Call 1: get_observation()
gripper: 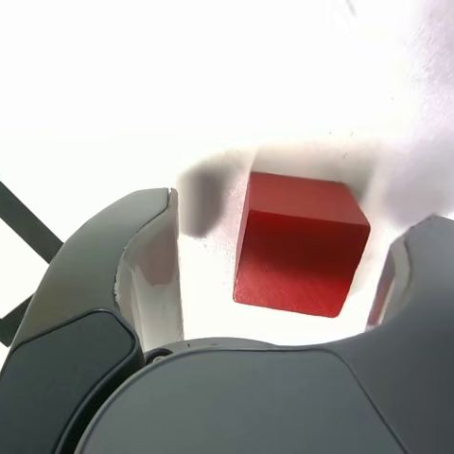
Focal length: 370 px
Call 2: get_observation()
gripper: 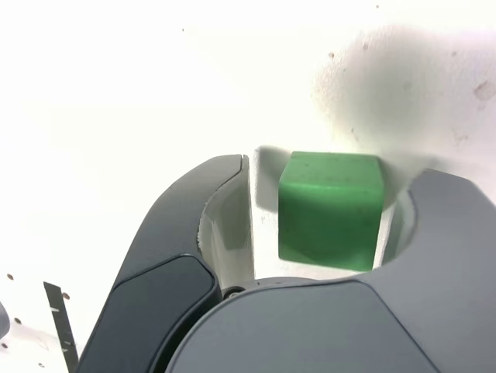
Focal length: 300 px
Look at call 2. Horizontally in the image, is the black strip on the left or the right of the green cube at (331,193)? left
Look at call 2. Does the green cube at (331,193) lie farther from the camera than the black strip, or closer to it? closer
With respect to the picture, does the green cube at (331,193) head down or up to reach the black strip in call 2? down
